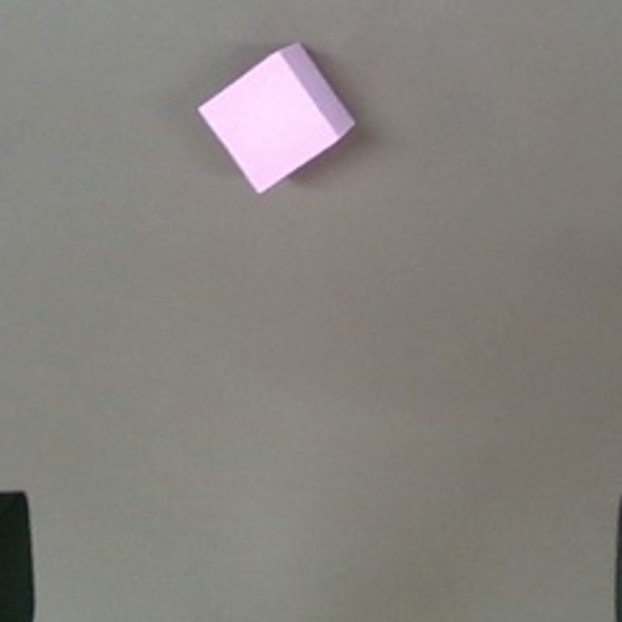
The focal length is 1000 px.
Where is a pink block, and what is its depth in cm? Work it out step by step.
Pixel: (278, 114)
Edges: (247, 73), (308, 160)
Apparent size = √((308 - 247)² + (160 - 73)²) = 106 px
Physical size ≈ 6.0 cm
Distance from the camera = focal length · physical size / apparent size = 1000 · 6.0 / 106 = 56.6 cm
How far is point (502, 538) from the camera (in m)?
0.679
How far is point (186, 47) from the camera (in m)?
0.632
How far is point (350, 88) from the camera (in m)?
0.625
